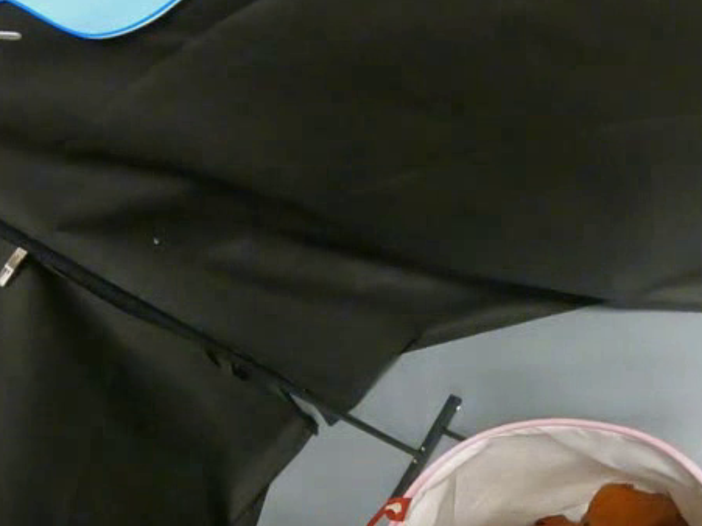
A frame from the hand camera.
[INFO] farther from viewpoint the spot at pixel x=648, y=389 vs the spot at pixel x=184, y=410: the spot at pixel x=184, y=410
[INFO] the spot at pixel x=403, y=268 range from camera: 90 centimetres
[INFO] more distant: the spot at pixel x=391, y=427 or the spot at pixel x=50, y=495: the spot at pixel x=391, y=427
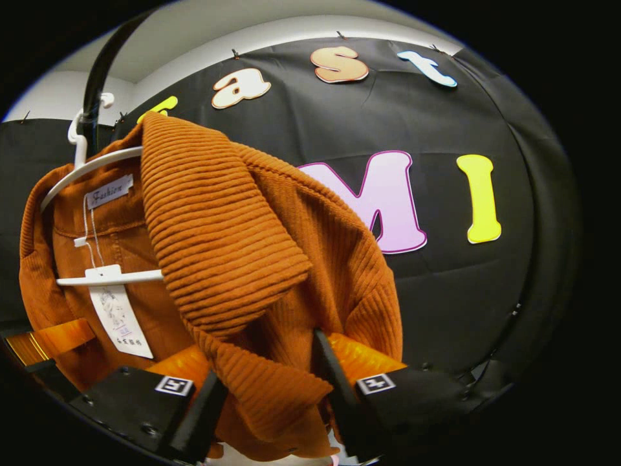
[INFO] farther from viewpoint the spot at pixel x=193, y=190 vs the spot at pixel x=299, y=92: the spot at pixel x=299, y=92
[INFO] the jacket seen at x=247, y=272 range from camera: 7 centimetres
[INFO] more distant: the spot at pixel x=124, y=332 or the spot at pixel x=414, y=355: the spot at pixel x=414, y=355
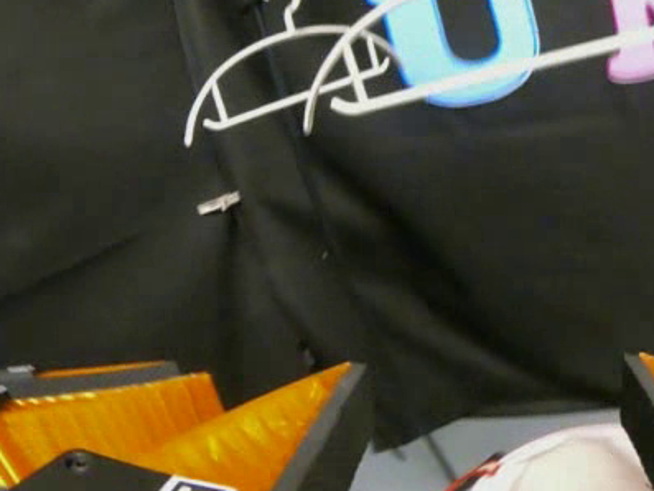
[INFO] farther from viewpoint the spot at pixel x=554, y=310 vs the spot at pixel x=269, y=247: the spot at pixel x=269, y=247
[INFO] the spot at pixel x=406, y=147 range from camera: 99 centimetres
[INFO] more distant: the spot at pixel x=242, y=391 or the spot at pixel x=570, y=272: the spot at pixel x=242, y=391
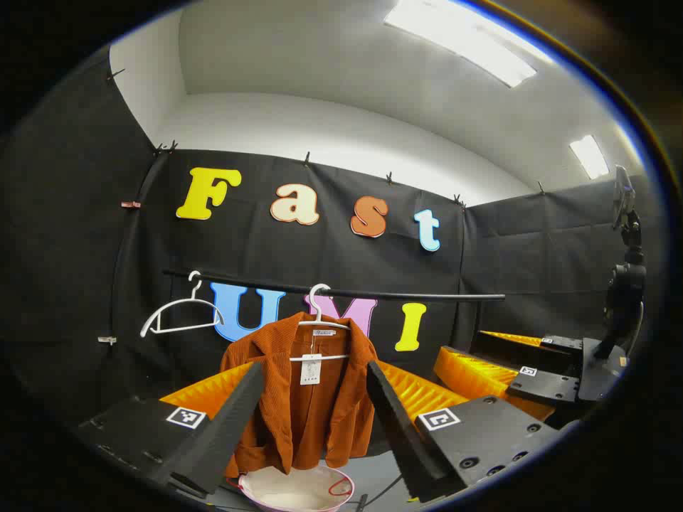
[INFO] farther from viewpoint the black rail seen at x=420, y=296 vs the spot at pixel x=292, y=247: the spot at pixel x=292, y=247
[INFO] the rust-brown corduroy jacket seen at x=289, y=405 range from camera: 38 centimetres
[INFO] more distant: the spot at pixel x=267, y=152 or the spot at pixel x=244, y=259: the spot at pixel x=267, y=152
